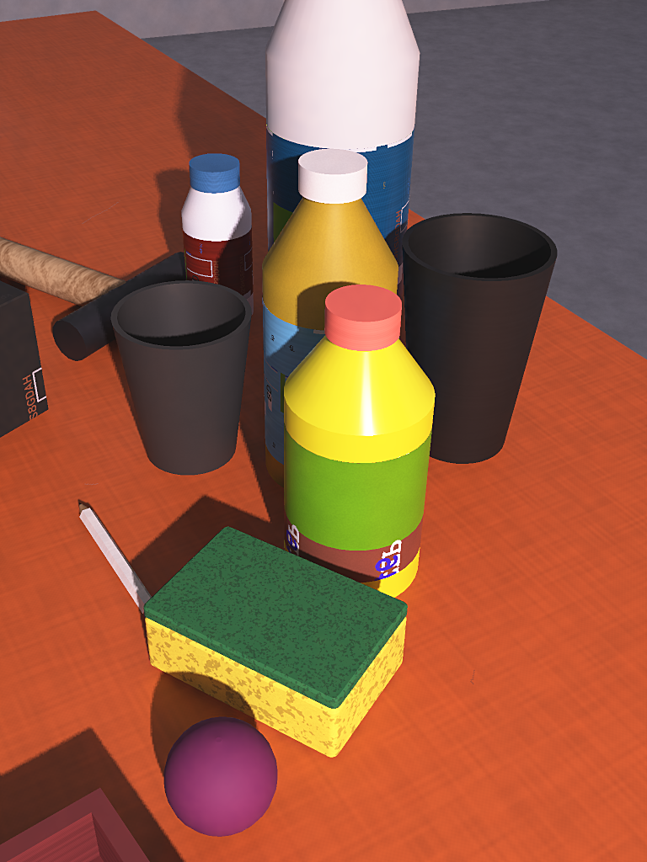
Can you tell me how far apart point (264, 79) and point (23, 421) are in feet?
10.274

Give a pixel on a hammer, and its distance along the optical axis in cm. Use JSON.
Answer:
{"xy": [80, 291], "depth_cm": 64.7}

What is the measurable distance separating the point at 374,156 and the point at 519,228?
8.2cm

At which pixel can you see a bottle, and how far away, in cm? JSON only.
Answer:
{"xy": [218, 226], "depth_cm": 60.8}

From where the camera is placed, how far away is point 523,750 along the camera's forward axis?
0.393m

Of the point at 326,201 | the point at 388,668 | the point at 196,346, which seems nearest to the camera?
the point at 388,668

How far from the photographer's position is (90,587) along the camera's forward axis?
459mm

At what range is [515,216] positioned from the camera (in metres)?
2.588

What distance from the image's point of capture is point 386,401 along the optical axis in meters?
0.398

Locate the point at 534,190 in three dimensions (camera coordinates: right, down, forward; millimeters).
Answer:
(564, -643, 2726)

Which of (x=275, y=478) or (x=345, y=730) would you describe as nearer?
(x=345, y=730)

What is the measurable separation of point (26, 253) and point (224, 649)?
1.251 feet

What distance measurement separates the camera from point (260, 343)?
633 millimetres

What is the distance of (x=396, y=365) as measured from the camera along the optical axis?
1.317 ft

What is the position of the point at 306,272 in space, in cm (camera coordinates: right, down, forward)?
(-0.8, -6.9, 44.6)

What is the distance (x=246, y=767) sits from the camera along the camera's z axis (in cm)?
34.3

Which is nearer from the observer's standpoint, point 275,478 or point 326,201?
point 326,201

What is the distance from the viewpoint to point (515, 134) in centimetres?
307.3

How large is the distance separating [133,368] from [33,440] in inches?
3.74
